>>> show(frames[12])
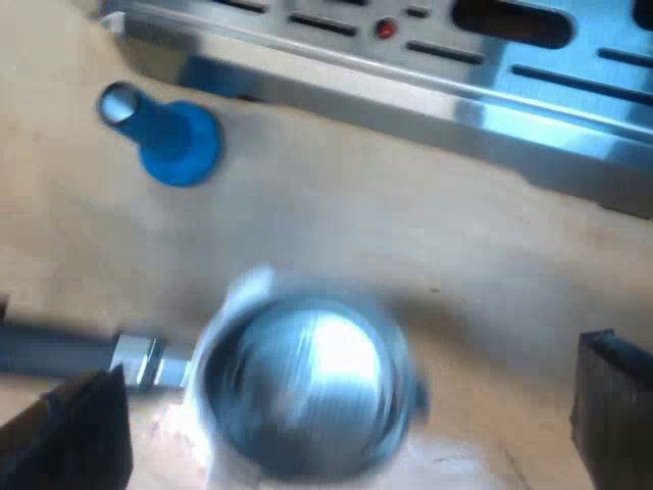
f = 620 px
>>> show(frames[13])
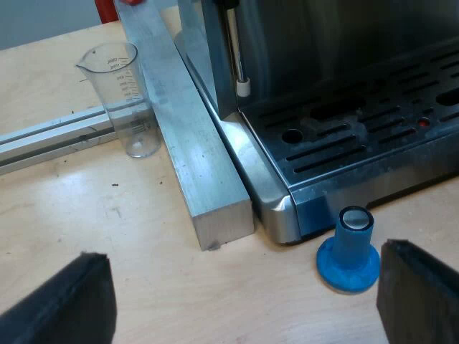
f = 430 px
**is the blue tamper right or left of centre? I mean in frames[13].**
right

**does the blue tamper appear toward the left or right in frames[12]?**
left

